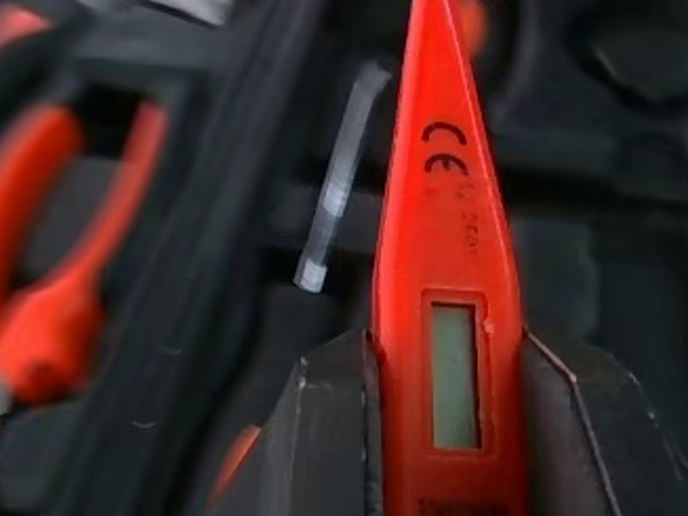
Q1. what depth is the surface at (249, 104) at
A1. 226 millimeters or so.

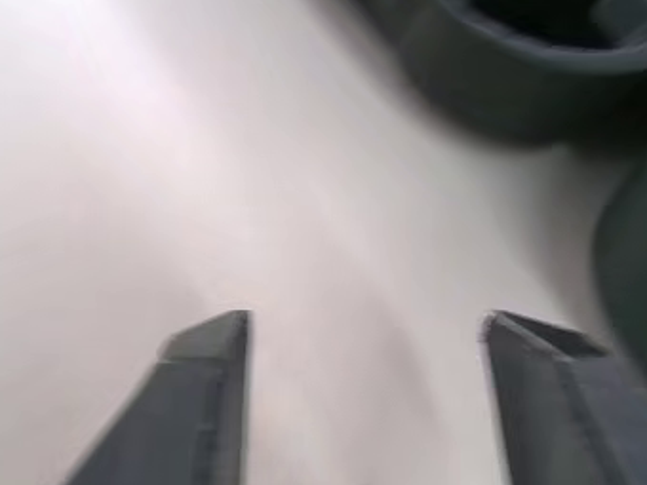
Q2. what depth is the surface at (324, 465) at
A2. 118 millimeters or so.

